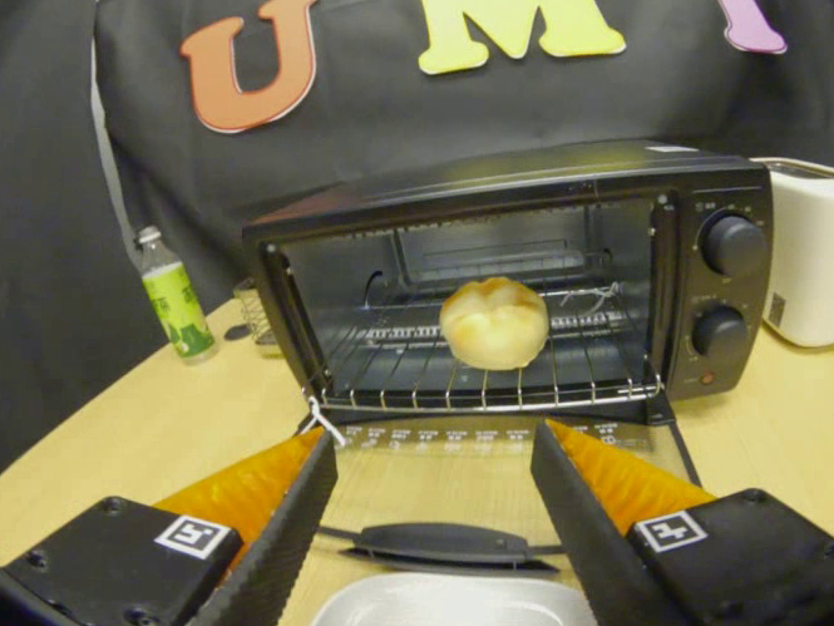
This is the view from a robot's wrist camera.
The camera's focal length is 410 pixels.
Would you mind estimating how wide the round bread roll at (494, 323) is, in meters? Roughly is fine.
0.06
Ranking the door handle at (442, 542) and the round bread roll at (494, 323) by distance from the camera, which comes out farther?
round bread roll
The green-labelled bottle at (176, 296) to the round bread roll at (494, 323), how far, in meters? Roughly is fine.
0.41
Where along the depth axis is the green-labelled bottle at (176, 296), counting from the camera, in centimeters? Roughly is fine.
43
